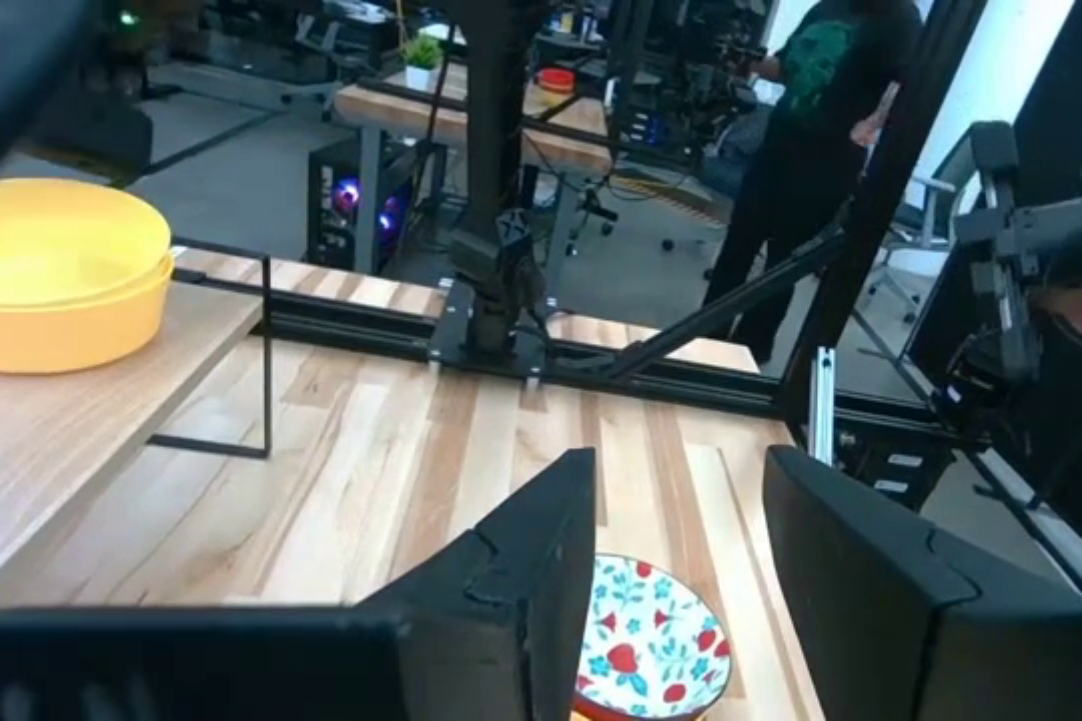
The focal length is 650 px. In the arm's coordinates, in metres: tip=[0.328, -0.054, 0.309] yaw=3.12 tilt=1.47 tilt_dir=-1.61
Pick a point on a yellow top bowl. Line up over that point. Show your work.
Yellow top bowl: at (73, 233)
Spot straight below the gripper: below the picture
Offset right in the picture ~ -0.326 m
Offset up in the picture ~ 0.282 m
Picture right, in the arm's axes = (cos(yaw), sin(yaw)) = (cos(3.12), sin(3.12)) = (-1.000, 0.022)
Picture up, in the arm's axes = (-sin(yaw), cos(yaw)) = (-0.022, -1.000)
Move = offset right * picture right + offset up * picture up = -0.326 * (-1.000, 0.022) + 0.282 * (-0.022, -1.000) = (0.320, -0.289) m
Goal = tip + move = (0.328, -0.054) + (0.320, -0.289) = (0.648, -0.343) m
Length of the move = sqrt(0.320**2 + (-0.289)**2) = 0.431 m
Lined up before the move (within 0.02 m)? 0.431 >= 0.02, so no
